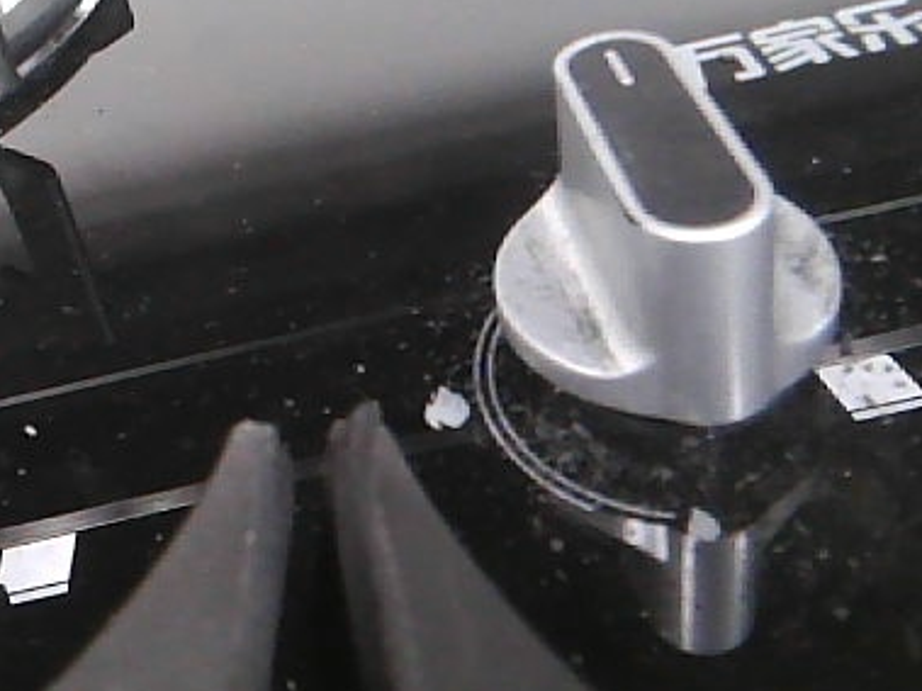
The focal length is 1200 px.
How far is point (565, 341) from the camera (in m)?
0.150
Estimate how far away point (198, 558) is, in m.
0.087
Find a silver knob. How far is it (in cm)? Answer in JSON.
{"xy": [670, 246], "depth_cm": 13.1}
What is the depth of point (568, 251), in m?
0.157
